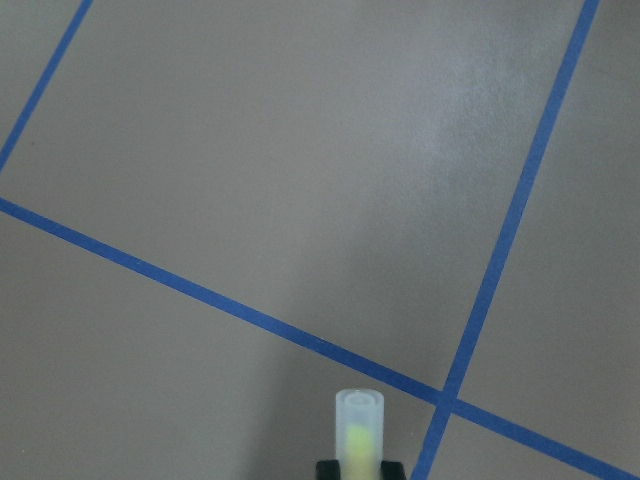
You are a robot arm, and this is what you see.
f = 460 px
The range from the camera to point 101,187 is 37.2cm.
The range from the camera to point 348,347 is 32.2cm.
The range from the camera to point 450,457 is 30.0cm.
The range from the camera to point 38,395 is 34.4cm.
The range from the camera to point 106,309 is 35.1cm.
